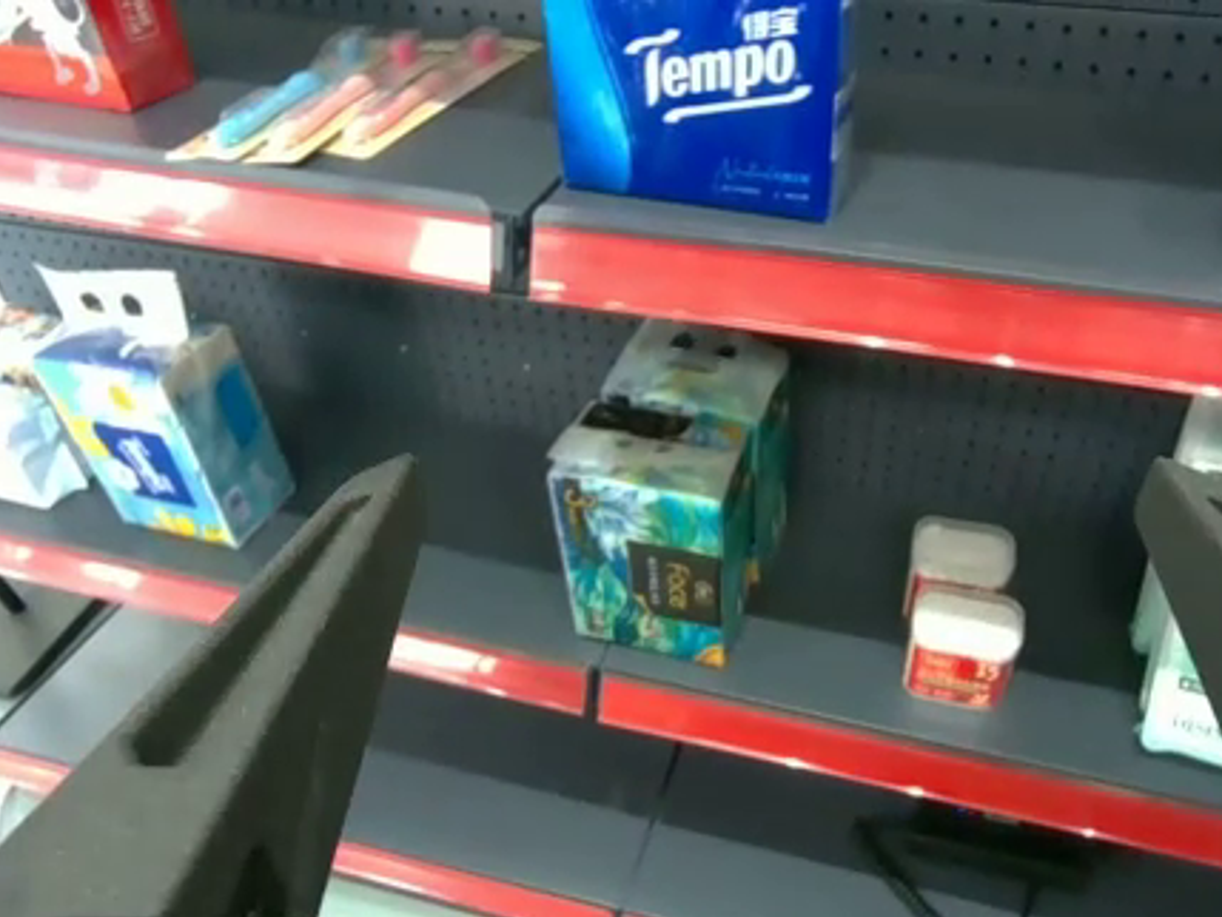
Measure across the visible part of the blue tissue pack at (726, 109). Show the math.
Real size: about 15.7 cm
Opposite edges: (556, 109), (850, 109)
Size in pixels = 850 - 556 = 294 px
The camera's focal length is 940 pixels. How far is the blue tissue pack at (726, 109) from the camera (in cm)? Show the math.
Depth = focal length * real size / size in pixels = 940 * 15.7 / 294 = 50.2 cm
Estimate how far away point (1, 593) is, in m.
1.33
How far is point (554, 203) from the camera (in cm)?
50.9
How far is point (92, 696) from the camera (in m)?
1.11
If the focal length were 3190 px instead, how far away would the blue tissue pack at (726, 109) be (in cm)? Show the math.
Depth = focal length * real size / size in pixels = 3190 * 15.7 / 294 = 170.4 cm
